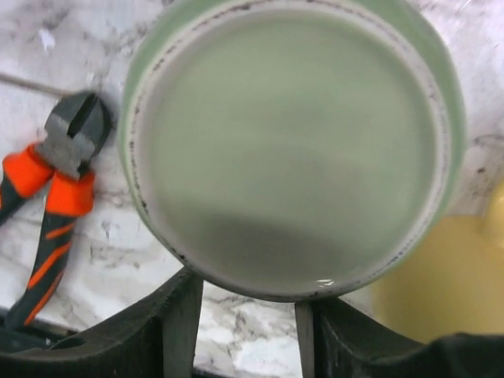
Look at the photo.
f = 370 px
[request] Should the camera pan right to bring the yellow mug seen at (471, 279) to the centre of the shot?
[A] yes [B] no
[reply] [A] yes
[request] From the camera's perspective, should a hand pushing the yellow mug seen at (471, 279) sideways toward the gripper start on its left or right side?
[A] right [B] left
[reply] [A] right
